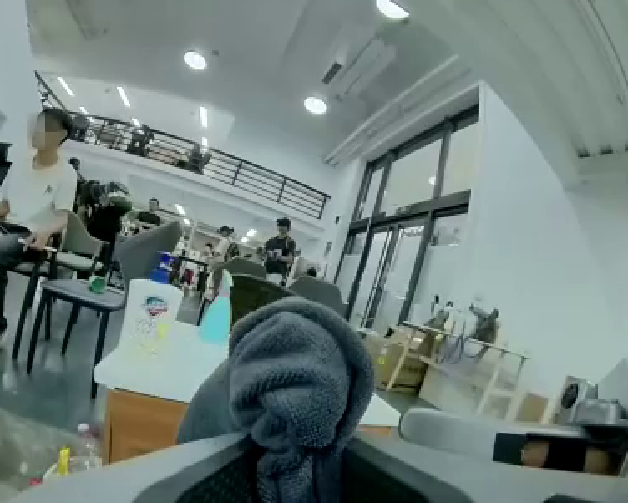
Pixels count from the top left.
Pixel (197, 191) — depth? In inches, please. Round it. 211 inches
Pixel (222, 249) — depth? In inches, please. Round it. 173 inches
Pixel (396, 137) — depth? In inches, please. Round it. 201 inches
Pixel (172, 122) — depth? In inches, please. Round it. 201 inches
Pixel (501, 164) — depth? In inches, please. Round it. 107 inches
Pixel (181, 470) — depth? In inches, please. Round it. 2 inches
